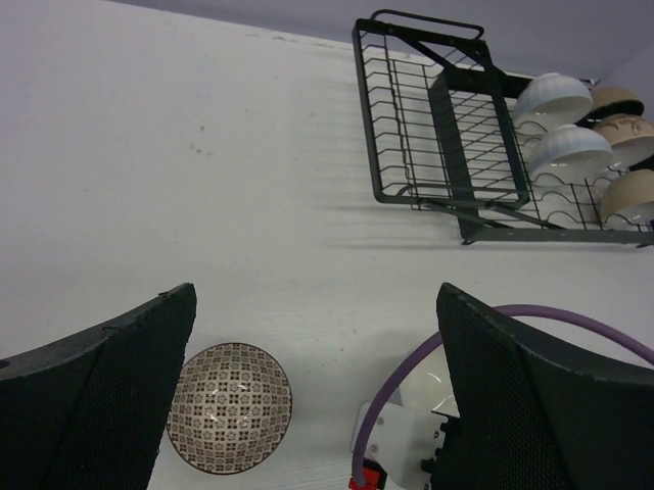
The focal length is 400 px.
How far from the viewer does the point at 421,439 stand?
29.6cm

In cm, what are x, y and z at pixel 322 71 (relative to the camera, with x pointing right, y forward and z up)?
(-1.8, 64.0, 28.5)

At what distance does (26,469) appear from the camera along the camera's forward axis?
0.230 ft

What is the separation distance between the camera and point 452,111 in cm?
59.4

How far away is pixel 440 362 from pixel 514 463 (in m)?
0.46

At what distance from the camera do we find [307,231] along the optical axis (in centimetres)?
53.8

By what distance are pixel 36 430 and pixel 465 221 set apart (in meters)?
0.56

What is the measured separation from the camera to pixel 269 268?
0.51 metres

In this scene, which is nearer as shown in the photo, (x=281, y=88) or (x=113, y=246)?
(x=113, y=246)

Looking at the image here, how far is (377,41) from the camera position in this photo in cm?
63.4

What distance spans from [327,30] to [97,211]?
0.46m

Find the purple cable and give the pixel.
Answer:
(531, 314)

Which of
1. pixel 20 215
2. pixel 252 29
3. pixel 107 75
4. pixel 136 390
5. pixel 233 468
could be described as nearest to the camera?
pixel 136 390

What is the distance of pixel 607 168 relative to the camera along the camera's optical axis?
69.6 centimetres

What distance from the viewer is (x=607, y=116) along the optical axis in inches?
26.17

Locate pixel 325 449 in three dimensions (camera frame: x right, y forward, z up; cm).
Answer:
(-0.9, 45.1, -23.0)

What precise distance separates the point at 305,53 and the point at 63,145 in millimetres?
378

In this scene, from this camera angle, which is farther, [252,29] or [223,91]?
[252,29]
